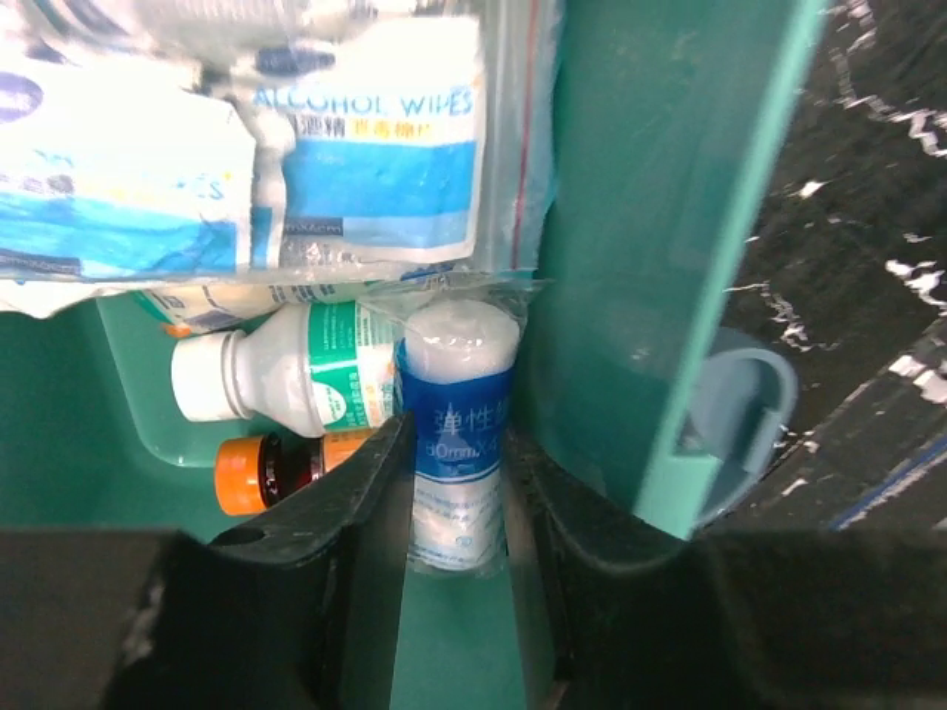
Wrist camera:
| the small white bottle located at (x=314, y=370)/the white-blue pouch located at (x=126, y=176) closer to jaws | the small white bottle |
